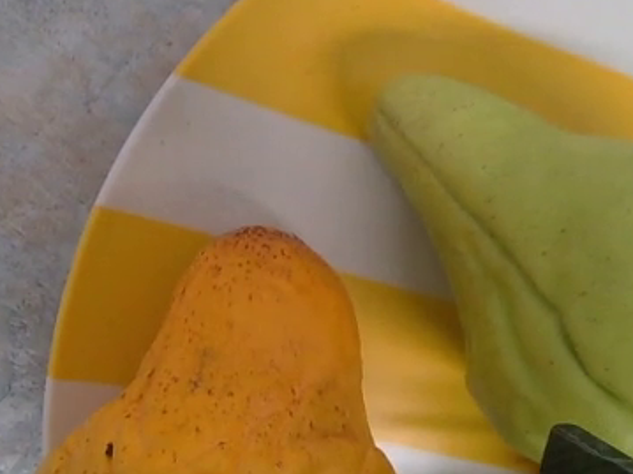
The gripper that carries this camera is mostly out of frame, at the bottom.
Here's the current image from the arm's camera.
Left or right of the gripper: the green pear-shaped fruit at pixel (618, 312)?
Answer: Right
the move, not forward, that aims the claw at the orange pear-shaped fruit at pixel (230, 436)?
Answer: Left by 0.0 inches, then up by 0.1 inches
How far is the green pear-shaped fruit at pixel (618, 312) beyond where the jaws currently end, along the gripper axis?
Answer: ~0.8 inches
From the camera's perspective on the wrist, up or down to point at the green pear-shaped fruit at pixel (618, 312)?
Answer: Up
